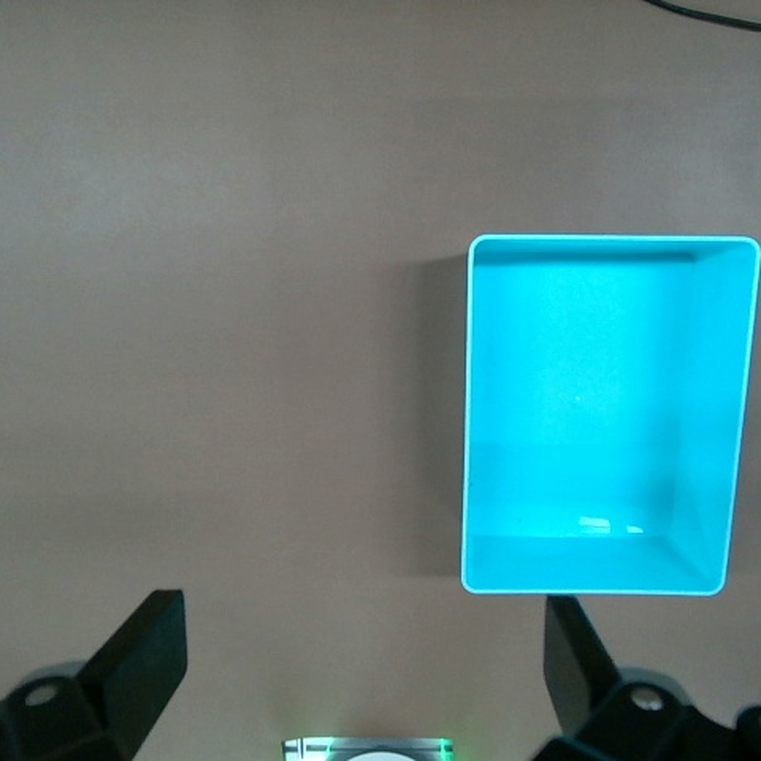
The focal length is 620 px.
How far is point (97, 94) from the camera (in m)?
0.562
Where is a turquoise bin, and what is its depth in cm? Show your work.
Pixel: (609, 341)
Endpoints: (466, 411), (742, 417)
Size in the image = √((742 - 466)² + (417 - 411)²) = 276 px
True size ≈ 24.4 cm
Distance = focal length · true size / size in the image = 620 · 24.4 / 276 = 54.8 cm
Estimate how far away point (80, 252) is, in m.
0.589
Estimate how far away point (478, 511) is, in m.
0.629
